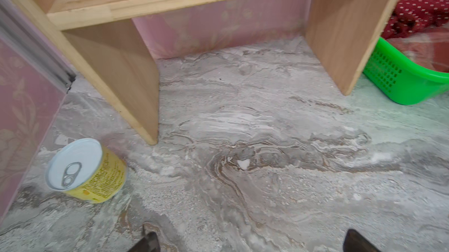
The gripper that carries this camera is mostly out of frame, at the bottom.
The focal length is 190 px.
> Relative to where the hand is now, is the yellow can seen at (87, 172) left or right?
That's left.
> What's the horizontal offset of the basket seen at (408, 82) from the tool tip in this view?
Roughly 26.0 cm right for the basket seen at (408, 82).
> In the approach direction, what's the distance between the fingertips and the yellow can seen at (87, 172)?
The yellow can seen at (87, 172) is 14.3 cm ahead.
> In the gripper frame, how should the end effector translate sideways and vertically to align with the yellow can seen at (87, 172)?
Aligning the claw with the yellow can seen at (87, 172) in gripper coordinates takes 22.3 cm left and 7.2 cm down.
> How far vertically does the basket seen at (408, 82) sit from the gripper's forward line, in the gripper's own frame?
Looks like 1.6 cm up.
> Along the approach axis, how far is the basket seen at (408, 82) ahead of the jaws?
Around 25.2 cm forward.
